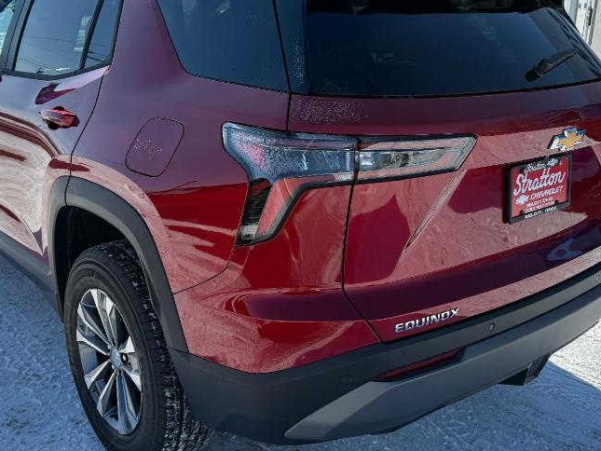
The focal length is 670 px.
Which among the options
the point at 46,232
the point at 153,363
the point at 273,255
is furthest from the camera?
the point at 46,232

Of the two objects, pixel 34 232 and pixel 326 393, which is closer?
pixel 326 393

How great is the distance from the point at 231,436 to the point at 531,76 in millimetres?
1757

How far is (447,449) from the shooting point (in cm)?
263

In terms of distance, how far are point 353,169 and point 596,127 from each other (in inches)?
40.7

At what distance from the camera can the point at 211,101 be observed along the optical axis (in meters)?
1.89

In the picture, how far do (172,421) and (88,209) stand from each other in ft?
2.54

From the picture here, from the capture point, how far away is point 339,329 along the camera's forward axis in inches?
69.9

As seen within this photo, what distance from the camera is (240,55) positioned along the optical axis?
6.21 feet

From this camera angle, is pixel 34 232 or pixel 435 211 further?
pixel 34 232

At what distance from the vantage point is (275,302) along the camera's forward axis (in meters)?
1.77

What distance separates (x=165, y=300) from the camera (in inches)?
80.2

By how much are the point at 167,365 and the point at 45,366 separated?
49.9 inches

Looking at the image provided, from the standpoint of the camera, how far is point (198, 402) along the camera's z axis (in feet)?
6.67

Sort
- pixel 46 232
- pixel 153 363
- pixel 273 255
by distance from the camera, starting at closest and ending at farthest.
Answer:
pixel 273 255 → pixel 153 363 → pixel 46 232

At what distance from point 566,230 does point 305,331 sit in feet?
3.51

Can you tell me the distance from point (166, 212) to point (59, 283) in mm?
1044

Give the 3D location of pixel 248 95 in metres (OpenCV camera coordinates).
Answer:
(-0.14, -0.35, 1.81)

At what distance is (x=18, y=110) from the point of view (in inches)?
110

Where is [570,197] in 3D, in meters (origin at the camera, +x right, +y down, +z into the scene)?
(0.90, -0.10, 2.26)

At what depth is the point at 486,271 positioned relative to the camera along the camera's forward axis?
2031 millimetres

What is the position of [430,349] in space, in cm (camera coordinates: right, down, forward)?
(35, 34, 188)

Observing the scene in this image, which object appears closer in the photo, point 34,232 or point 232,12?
point 232,12
